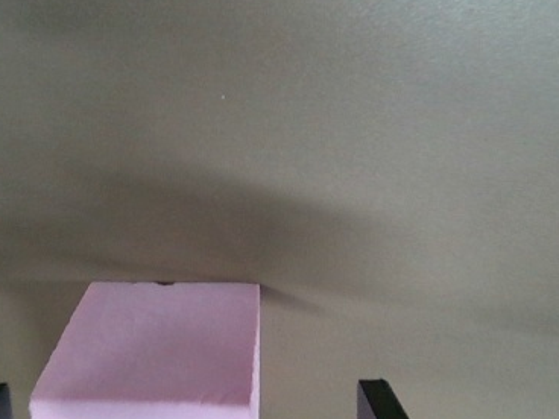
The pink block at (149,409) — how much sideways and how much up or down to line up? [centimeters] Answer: Left: 0.9 centimeters, down: 0.0 centimeters
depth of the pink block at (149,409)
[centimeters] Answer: ~15.3 centimeters
